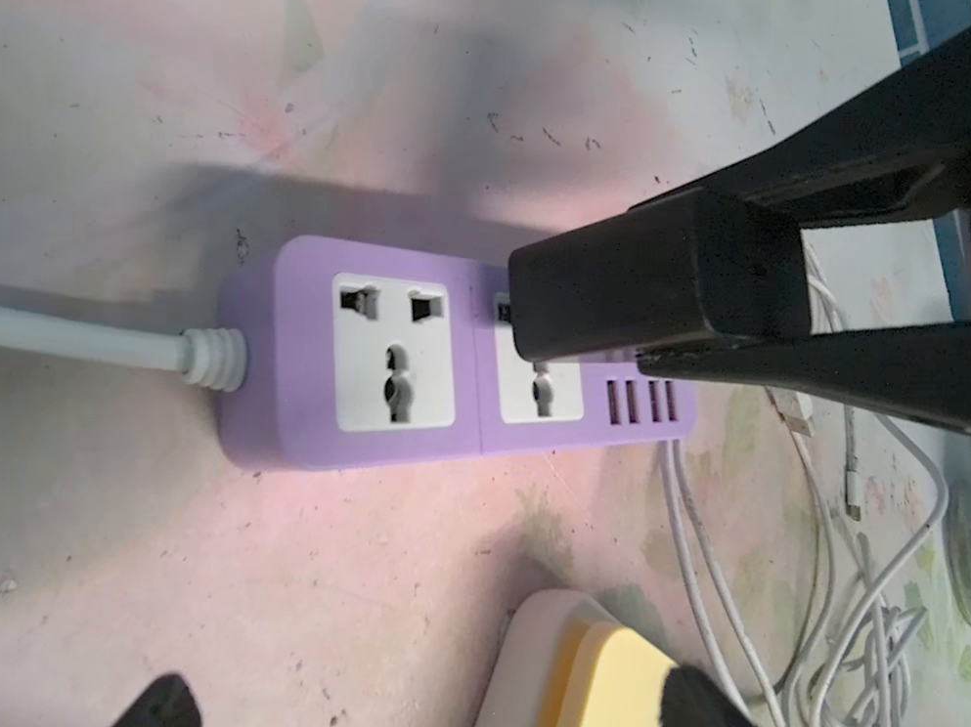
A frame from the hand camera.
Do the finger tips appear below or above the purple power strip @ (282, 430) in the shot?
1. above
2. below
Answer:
2
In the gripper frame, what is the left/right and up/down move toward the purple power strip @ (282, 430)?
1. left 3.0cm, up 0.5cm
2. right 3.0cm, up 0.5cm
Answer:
1
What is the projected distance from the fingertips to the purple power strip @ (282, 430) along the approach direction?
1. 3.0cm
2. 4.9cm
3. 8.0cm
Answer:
2
